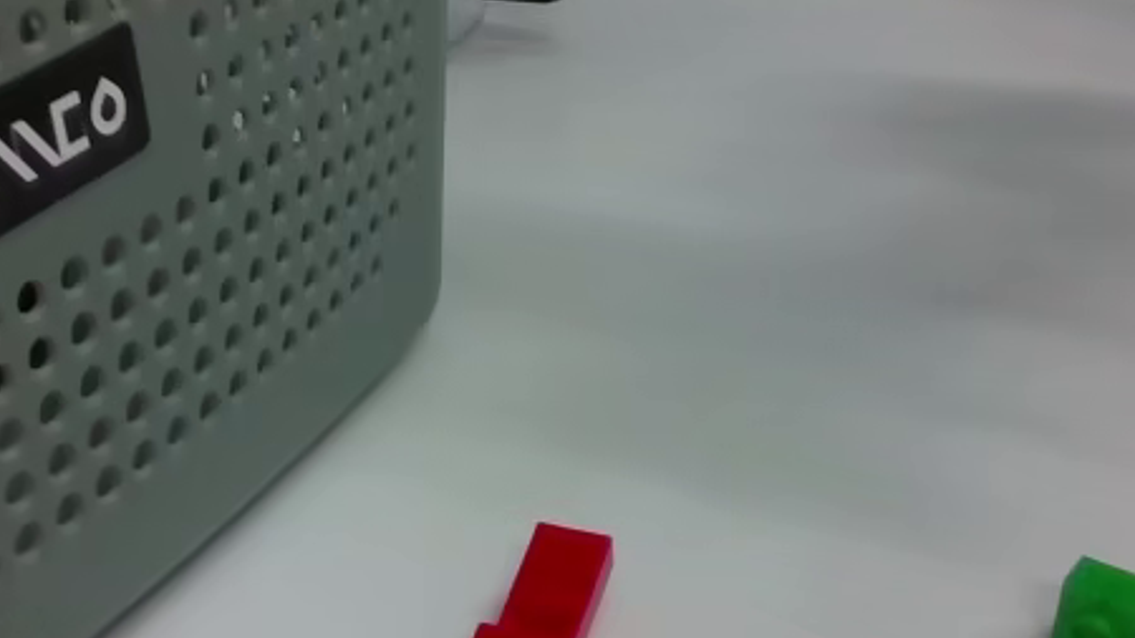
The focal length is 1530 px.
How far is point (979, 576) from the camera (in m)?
0.31
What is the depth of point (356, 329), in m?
0.35
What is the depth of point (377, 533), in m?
0.33
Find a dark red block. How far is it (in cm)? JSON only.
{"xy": [556, 593], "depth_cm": 28.7}
